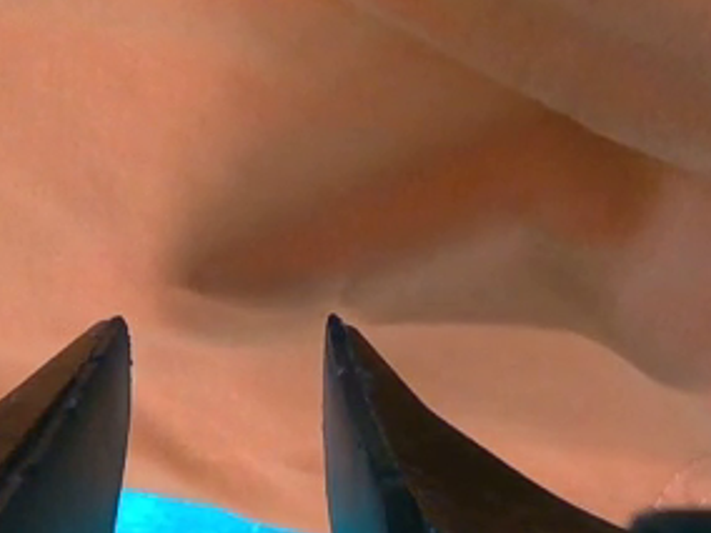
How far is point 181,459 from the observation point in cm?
19.6

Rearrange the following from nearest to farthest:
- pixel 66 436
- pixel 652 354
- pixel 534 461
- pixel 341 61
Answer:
pixel 66 436 < pixel 341 61 < pixel 652 354 < pixel 534 461

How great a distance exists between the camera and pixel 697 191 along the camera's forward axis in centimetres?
12.9

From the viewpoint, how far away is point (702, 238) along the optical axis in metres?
0.134

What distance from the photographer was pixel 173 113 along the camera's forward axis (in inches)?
5.34

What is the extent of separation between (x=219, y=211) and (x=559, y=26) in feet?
0.189

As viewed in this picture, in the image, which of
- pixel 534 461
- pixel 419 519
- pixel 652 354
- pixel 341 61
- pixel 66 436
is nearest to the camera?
pixel 419 519

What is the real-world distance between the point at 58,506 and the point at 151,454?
0.099 metres

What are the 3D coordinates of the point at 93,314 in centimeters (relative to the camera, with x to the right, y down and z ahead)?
(-4.5, 0.8, 16.6)

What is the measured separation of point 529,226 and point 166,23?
0.056 metres

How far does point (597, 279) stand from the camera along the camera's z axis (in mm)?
142

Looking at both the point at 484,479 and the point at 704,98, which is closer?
the point at 484,479

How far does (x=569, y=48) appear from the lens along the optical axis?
0.376 ft

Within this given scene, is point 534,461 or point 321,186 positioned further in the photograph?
point 534,461

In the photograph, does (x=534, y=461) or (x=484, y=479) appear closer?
(x=484, y=479)

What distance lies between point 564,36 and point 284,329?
0.070m

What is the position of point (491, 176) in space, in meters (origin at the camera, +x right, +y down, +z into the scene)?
(0.018, -0.012, 0.134)

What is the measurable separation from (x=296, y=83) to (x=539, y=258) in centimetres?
4.2

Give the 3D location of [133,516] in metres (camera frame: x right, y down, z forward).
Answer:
(-0.051, 0.057, 0.224)

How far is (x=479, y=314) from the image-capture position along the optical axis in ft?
0.501

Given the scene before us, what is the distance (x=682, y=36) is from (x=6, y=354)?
12.8 cm

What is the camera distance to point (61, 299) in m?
0.165

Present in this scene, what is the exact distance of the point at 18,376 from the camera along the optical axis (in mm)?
183
